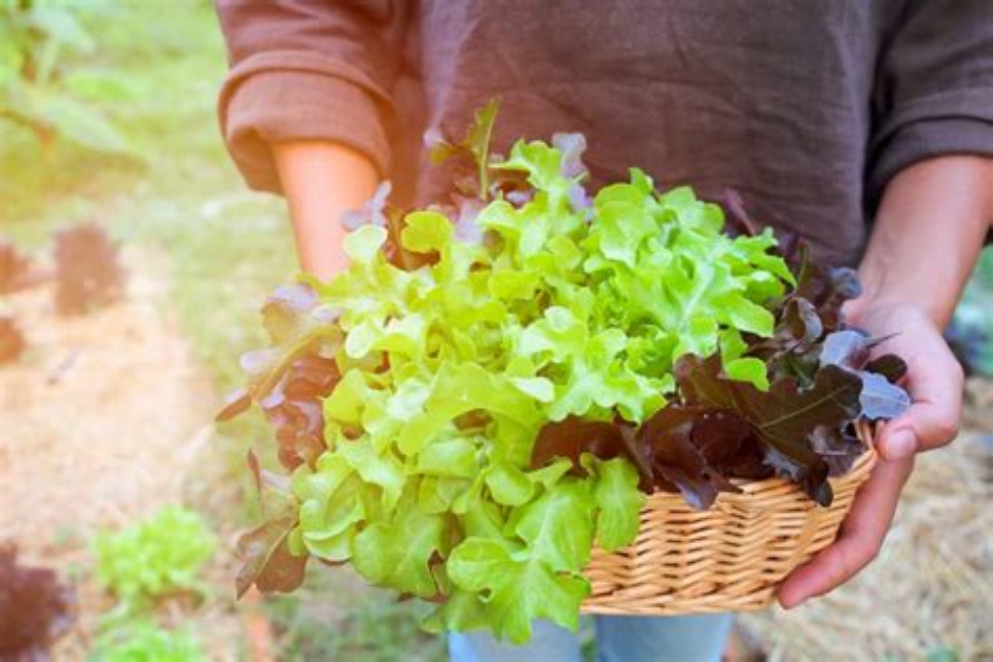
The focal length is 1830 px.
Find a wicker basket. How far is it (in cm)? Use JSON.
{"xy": [719, 547], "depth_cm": 107.9}
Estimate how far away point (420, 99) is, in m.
1.32
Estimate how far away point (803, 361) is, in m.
1.06
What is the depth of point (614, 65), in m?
1.22
